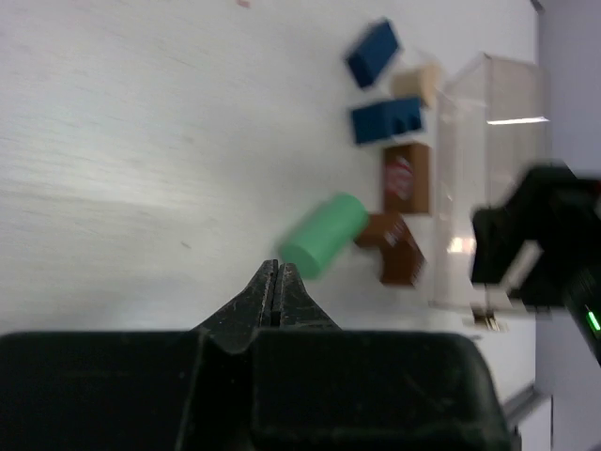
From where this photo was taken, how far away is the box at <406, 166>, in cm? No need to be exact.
That's 33 cm.
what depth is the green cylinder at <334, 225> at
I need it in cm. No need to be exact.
26 cm, roughly.
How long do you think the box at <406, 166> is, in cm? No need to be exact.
Approximately 6 cm.
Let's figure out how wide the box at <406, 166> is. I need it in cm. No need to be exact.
I'd estimate 4 cm.
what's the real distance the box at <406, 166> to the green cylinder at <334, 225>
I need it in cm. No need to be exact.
My estimate is 11 cm.
